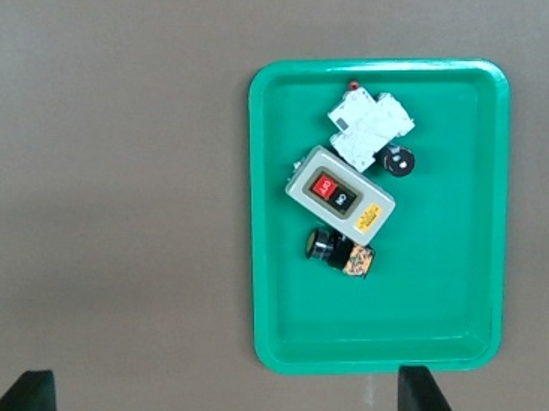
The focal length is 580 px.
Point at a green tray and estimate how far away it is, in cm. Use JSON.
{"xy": [427, 307], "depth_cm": 63.6}
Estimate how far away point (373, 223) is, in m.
0.573
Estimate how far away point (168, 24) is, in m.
0.597
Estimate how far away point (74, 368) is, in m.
0.645
